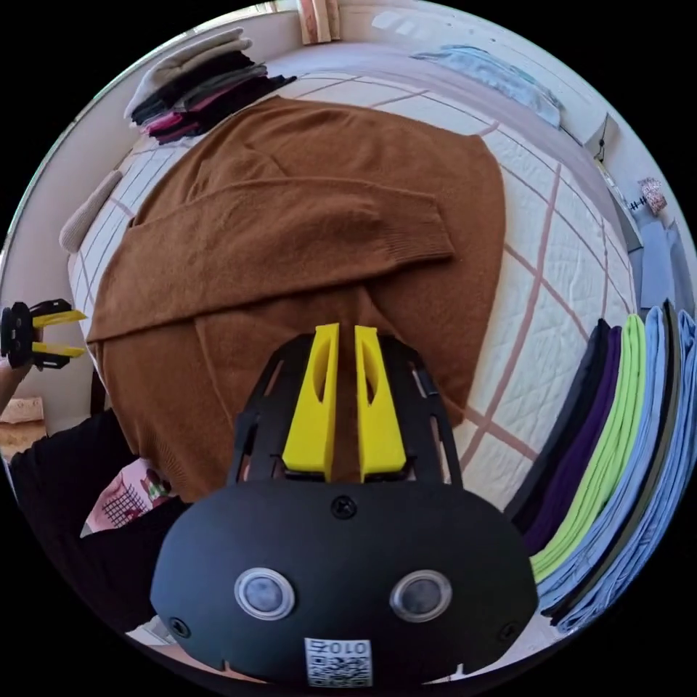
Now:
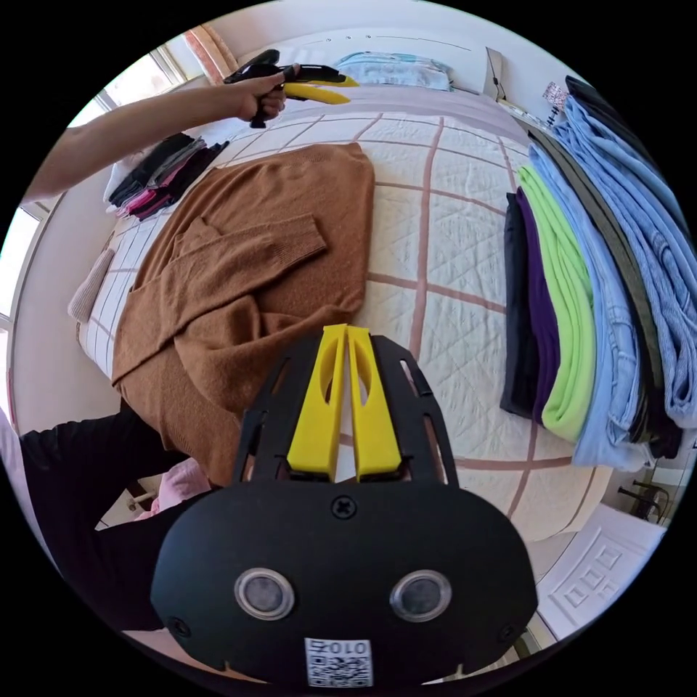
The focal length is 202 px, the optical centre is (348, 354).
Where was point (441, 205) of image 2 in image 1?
[545, 310]
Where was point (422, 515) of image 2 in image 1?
on the gripper
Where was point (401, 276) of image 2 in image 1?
[474, 405]
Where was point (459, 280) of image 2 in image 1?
[521, 422]
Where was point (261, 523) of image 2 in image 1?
on the gripper
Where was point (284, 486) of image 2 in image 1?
on the gripper
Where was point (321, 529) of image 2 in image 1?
on the gripper
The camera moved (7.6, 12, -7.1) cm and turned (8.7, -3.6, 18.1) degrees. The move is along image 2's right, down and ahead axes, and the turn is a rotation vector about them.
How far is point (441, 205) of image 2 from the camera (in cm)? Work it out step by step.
Match in image 1: (545, 310)
Lens distortion: too large to triangulate
Depth: about 22.9 cm
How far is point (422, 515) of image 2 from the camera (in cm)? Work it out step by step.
Match in image 1: it moves with the camera, so can't triangulate
Depth: about 4.2 cm
